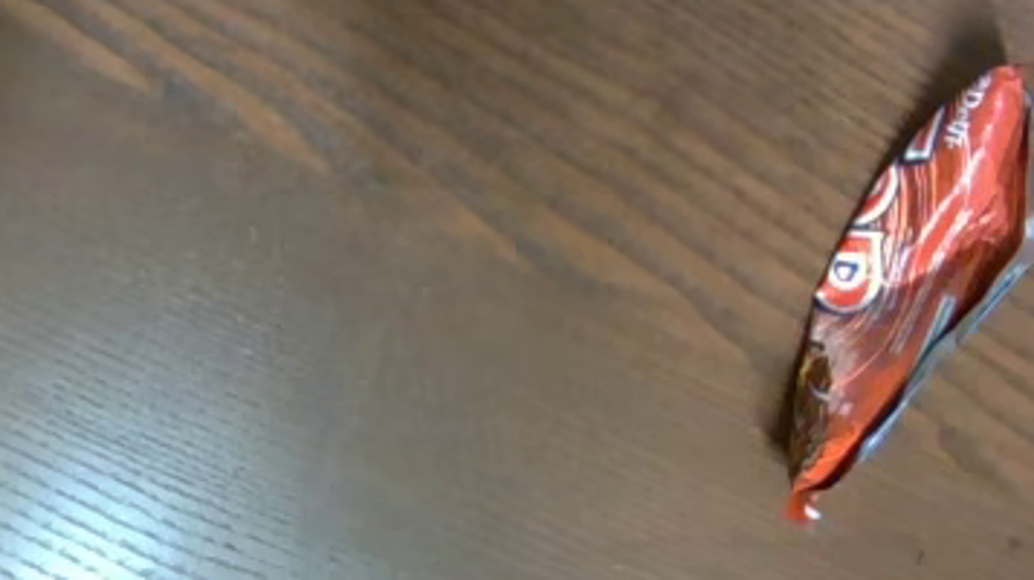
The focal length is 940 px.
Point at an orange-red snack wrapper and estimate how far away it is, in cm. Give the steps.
Location: (939, 242)
Edges: (842, 241), (960, 340)
Span in pixels = √((960 - 842)² + (340 - 241)²) = 154 px
True span ≈ 5.1 cm
Depth = focal length × true span / span in pixels = 940 × 5.1 / 154 = 31.1 cm
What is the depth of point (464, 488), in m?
0.326
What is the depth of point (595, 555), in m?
0.334
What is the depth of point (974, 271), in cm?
30.9
